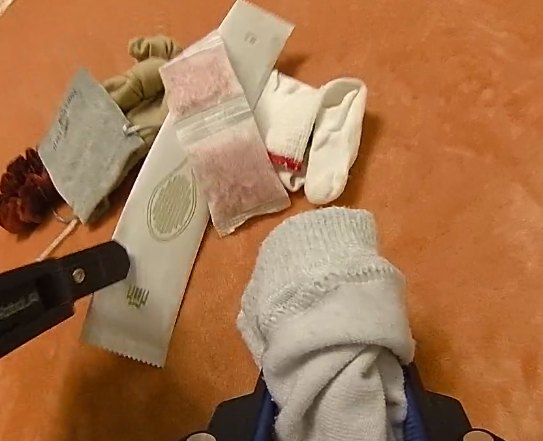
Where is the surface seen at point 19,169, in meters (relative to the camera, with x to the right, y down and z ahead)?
(-0.209, -0.047, 0.286)

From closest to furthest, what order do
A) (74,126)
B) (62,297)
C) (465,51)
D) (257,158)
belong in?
1. (62,297)
2. (257,158)
3. (465,51)
4. (74,126)

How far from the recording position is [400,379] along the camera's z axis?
0.09 meters

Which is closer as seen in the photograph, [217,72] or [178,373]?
[178,373]

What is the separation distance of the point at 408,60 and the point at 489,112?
0.214 feet

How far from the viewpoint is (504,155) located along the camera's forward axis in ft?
0.57

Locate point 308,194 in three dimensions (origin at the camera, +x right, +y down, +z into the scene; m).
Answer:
(0.017, -0.013, 0.191)

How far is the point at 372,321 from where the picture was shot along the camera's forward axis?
0.274 ft

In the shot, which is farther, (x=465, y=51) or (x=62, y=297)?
(x=465, y=51)

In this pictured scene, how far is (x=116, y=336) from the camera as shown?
173 millimetres

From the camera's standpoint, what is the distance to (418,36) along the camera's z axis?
241 millimetres

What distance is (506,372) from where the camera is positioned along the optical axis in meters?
0.12

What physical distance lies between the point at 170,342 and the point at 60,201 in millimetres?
164

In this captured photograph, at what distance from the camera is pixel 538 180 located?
16.2 cm

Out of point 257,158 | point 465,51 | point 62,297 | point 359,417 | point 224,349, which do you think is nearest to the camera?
point 359,417

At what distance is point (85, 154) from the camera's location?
0.25 metres

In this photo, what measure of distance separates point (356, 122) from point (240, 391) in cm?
13.7

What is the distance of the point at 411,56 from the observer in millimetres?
232

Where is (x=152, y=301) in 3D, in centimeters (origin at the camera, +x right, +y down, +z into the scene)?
(-5.8, 3.7, 18.5)

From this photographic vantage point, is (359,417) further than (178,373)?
No

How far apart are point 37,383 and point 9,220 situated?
0.13m

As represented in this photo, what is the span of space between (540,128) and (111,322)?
0.772 ft

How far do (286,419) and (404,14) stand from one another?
279 mm
